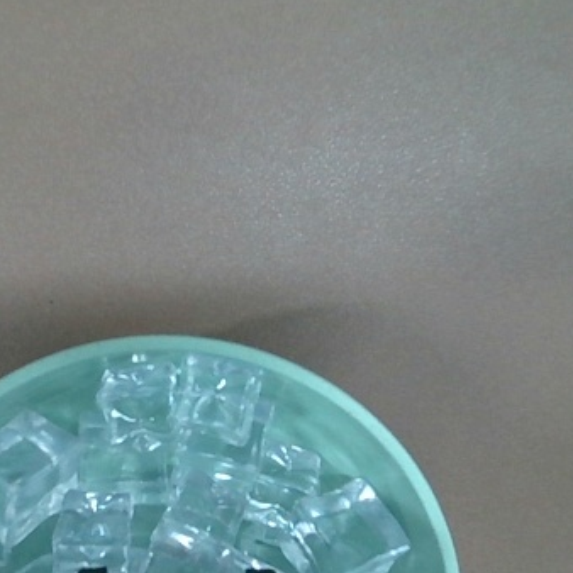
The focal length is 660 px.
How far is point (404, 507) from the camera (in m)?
0.158
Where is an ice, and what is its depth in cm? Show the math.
Position in the image: (344, 541)
Opposite edges: (299, 568), (386, 507)
Size in pixels = √((386 - 299)² + (568 - 507)²) = 106 px
Physical size ≈ 2.8 cm
Depth = focal length · physical size / size in pixels = 660 · 2.8 / 106 = 17.4 cm
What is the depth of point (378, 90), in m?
0.180
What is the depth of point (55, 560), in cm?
16.6
